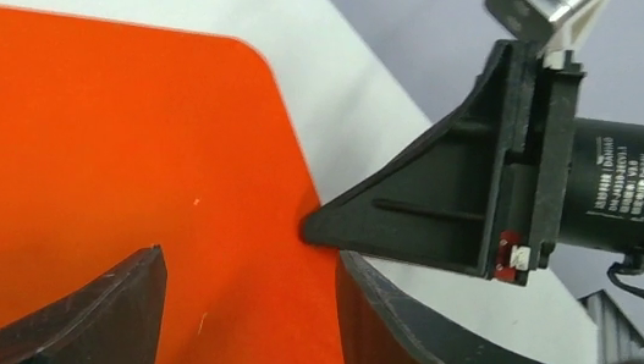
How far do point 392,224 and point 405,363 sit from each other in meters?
0.161

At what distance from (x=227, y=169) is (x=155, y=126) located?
3.7 centimetres

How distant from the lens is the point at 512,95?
0.733 ft

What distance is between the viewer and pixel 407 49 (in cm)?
55.2

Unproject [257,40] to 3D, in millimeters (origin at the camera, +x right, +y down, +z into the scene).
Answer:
(-50, -107, 404)

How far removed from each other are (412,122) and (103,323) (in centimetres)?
44.8

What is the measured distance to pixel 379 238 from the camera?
23.6 cm

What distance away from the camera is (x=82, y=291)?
0.103m

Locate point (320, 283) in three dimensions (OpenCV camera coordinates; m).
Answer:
(-0.001, 0.046, 0.241)

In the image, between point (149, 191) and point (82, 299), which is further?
point (149, 191)

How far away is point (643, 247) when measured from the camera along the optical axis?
230 millimetres

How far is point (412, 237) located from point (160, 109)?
12.2cm

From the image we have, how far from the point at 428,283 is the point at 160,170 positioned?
0.266 m

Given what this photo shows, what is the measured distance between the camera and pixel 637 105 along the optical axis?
20.04 inches

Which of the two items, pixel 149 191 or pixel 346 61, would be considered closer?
pixel 149 191

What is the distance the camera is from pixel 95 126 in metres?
0.201

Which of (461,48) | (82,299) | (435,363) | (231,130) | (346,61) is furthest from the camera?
(461,48)

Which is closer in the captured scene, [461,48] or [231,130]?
[231,130]

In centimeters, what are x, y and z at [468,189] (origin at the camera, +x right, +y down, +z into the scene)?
(6.0, 0.4, 22.7)

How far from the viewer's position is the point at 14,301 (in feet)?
0.510

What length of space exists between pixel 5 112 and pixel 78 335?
0.134 metres

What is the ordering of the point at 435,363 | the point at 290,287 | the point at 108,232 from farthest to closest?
1. the point at 290,287
2. the point at 108,232
3. the point at 435,363

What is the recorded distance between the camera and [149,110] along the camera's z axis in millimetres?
222
